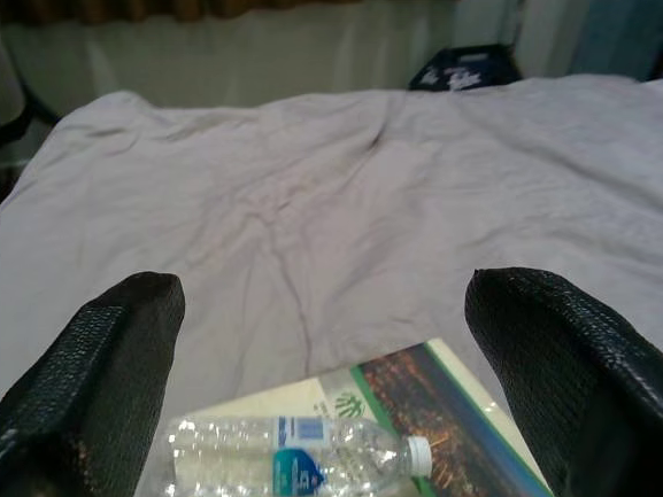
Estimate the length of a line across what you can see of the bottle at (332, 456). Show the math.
Physical size ≈ 20.6 cm
Endpoints: (167, 461), (430, 454)
Apparent size = √((430 - 167)² + (461 - 454)²) = 263 px
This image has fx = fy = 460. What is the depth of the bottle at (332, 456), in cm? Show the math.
Distance = focal length · physical size / apparent size = 460 · 20.6 / 263 = 36.0 cm
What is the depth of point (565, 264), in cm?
57.1
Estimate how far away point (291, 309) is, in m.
0.51
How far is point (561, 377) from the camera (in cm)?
7.1
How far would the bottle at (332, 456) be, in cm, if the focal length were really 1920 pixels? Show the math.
Distance = focal length · physical size / apparent size = 1920 · 20.6 / 263 = 150.4 cm
